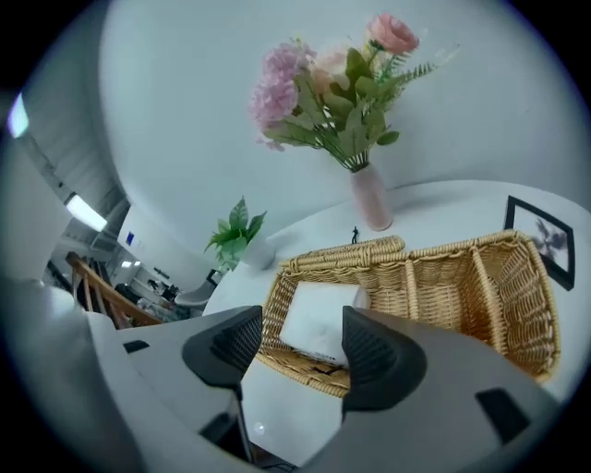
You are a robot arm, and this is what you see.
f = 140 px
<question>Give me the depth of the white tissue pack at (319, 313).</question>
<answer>I'd say 6.3 inches.</answer>
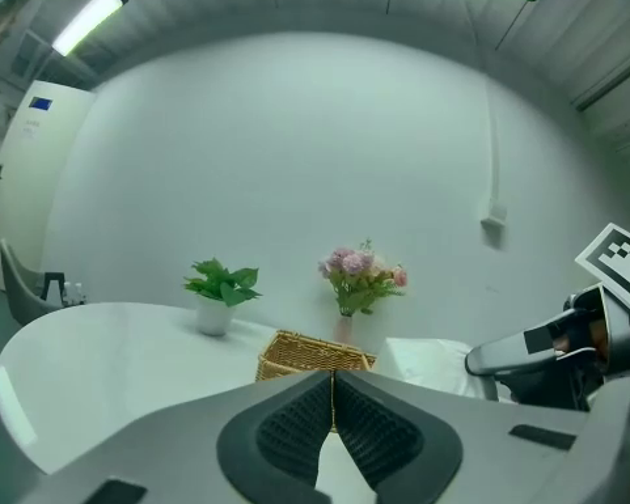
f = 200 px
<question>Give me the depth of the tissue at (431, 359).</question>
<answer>I'd say 5.8 inches.</answer>
